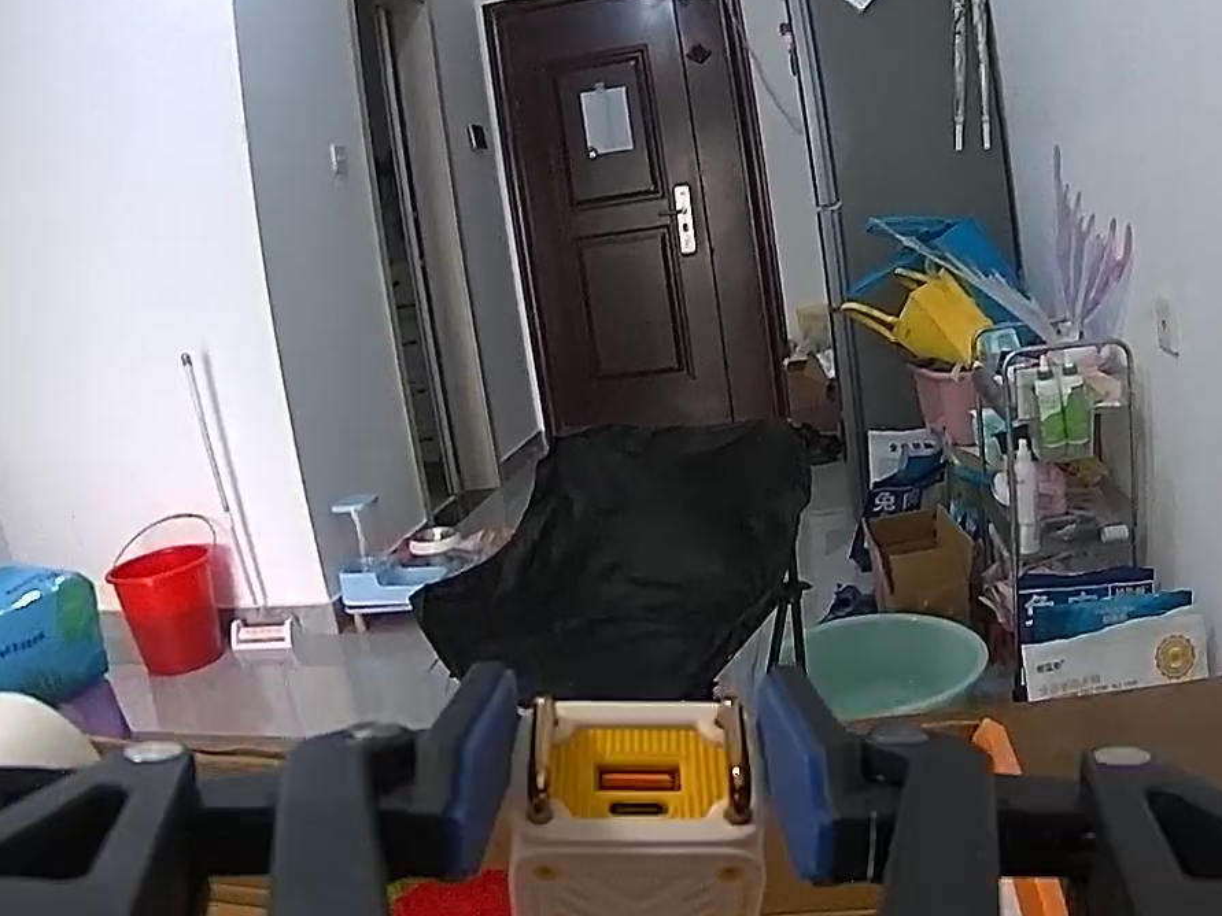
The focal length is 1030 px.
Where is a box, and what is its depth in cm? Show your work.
Location: (920, 556)
Opposite edges: (875, 567), (971, 567)
Size in the image = 971 - 875 = 96 px
Real size: about 20.0 cm
Depth = focal length * real size / size in the image = 1030 * 20.0 / 96 = 214.6 cm
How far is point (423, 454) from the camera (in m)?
3.596
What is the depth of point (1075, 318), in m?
2.074
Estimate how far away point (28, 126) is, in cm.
253.6
